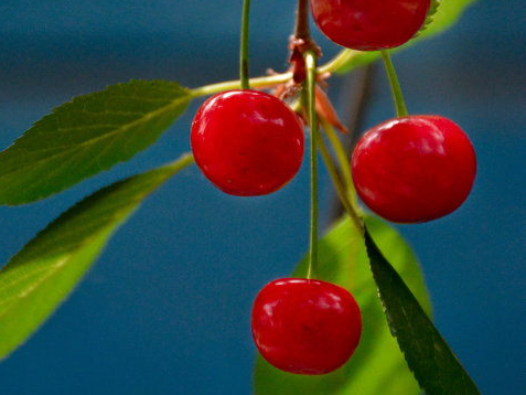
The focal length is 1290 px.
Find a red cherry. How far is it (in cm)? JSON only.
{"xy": [414, 168], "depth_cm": 20.4}
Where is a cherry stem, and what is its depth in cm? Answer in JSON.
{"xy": [313, 161], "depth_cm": 21.1}
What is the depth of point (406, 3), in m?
0.184
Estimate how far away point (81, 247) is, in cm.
24.7
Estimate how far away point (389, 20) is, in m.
0.183
